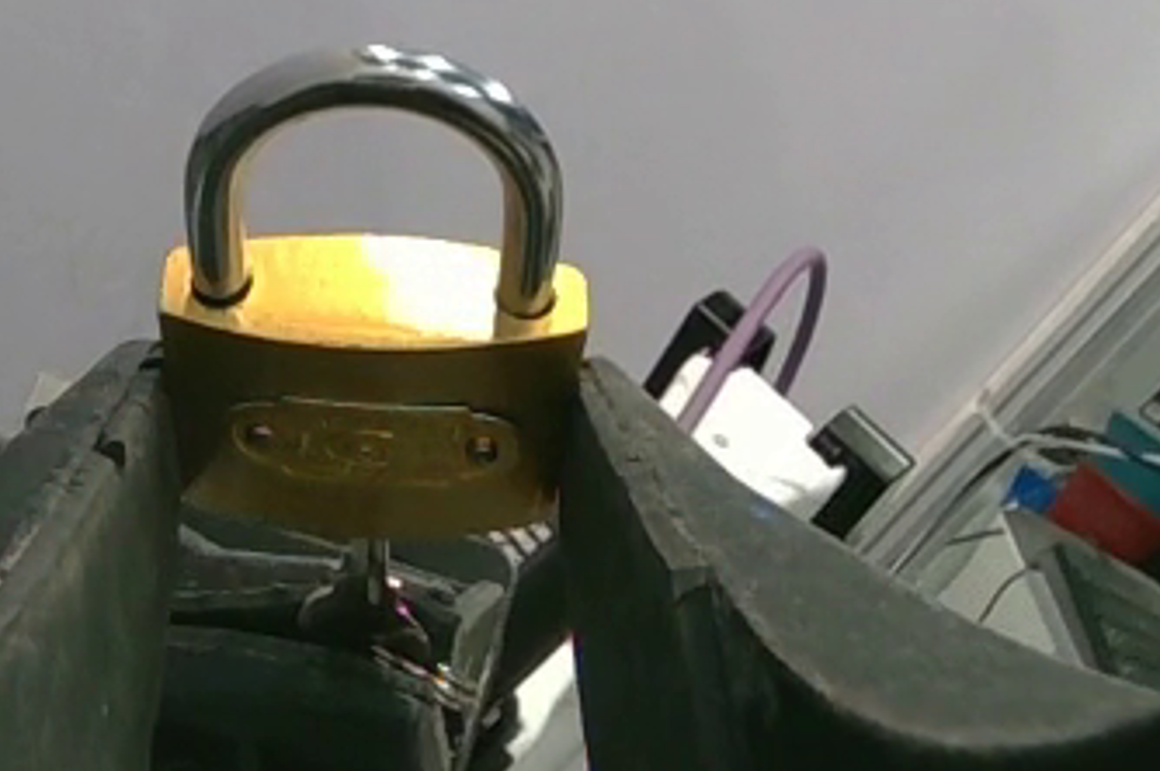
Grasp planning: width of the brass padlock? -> About 3.7 cm.
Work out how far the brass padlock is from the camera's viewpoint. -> About 12.5 cm.
